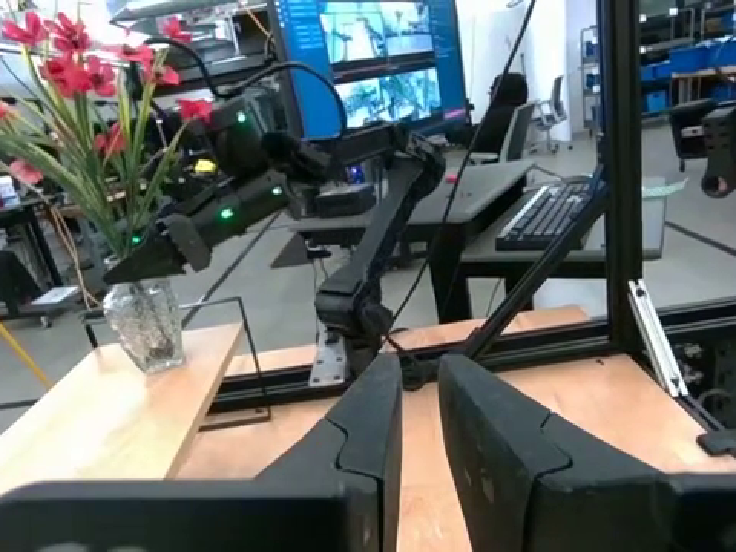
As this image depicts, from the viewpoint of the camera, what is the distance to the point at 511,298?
656 millimetres

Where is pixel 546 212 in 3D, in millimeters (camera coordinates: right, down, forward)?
(370, -132, 1029)

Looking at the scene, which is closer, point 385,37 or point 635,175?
point 635,175

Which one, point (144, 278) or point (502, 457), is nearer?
point (502, 457)

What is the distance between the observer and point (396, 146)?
2.345 ft

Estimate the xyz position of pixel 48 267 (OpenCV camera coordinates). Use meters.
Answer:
(-2.570, -0.067, 3.969)

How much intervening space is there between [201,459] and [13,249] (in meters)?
4.185

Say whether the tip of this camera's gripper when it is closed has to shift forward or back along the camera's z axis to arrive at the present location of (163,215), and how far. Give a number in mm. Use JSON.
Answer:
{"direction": "forward", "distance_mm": 366}

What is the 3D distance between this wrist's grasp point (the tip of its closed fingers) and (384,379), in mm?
21

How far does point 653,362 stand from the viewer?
604 mm

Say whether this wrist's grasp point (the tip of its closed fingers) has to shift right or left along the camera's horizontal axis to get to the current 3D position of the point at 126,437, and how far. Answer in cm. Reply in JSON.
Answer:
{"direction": "left", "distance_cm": 21.3}

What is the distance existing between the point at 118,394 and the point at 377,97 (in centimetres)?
91.4

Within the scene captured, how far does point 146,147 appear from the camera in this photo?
0.478 metres

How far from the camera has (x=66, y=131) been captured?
42.8 cm

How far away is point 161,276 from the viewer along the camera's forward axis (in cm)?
48.9

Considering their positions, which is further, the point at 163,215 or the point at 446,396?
the point at 163,215

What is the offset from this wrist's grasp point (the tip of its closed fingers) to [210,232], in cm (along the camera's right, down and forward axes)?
(-16.9, -6.4, 39.2)

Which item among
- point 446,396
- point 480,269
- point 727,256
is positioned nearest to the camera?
point 446,396

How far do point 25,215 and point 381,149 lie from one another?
398.1 centimetres

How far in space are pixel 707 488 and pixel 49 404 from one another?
0.592m

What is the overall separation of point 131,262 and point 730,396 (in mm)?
771

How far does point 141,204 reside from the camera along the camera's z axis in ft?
1.551

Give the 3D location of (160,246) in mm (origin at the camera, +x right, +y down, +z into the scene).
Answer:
(-198, -28, 474)

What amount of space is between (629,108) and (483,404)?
0.604m

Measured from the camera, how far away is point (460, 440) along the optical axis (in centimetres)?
8.7

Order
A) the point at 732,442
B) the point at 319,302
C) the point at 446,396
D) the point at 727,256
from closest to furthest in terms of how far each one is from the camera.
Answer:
the point at 446,396 < the point at 732,442 < the point at 319,302 < the point at 727,256

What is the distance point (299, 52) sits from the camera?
3.220ft
